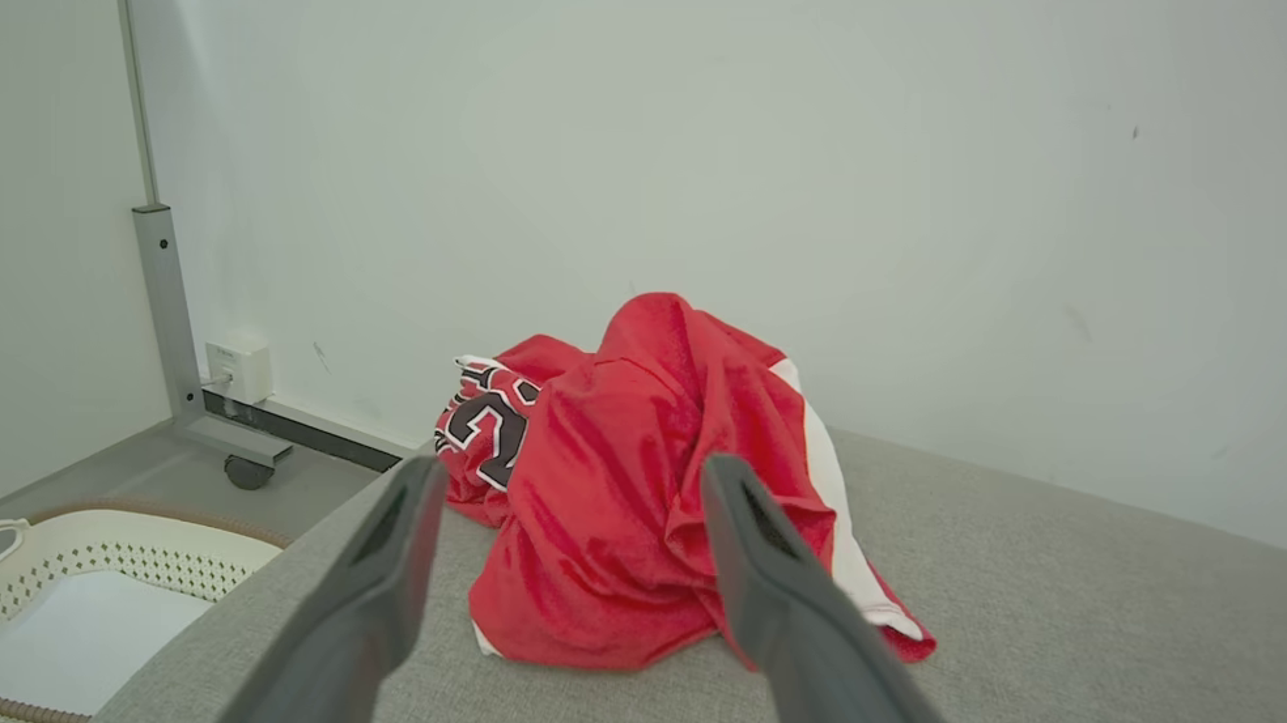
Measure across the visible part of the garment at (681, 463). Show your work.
Real size ≈ 15.8 cm
Opposite edges: (676, 296), (688, 644)
Size in the image = √((688 - 676)² + (644 - 296)²) = 348 px
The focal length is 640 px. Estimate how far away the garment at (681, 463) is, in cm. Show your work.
Distance = focal length · real size / size in the image = 640 · 15.8 / 348 = 29.1 cm
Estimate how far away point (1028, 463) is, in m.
0.631
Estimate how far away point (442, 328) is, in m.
0.842
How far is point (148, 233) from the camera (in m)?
0.813
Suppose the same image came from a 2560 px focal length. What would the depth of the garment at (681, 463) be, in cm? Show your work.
Distance = focal length · real size / size in the image = 2560 · 15.8 / 348 = 116.2 cm
